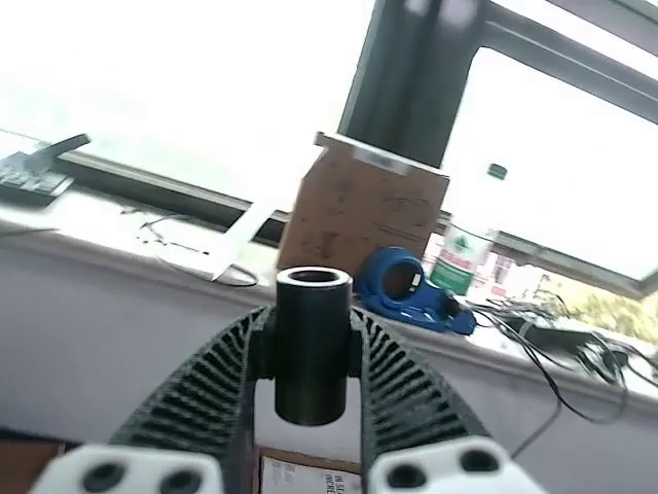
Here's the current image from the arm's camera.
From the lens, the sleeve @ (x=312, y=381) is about 0.129 m away.
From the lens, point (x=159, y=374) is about 0.577 m away.
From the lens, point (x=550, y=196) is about 0.847 m away.
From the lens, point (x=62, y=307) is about 0.539 m away.
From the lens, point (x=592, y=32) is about 0.759 m away.
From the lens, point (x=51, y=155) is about 0.709 m away.
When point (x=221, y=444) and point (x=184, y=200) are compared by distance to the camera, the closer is point (x=221, y=444).
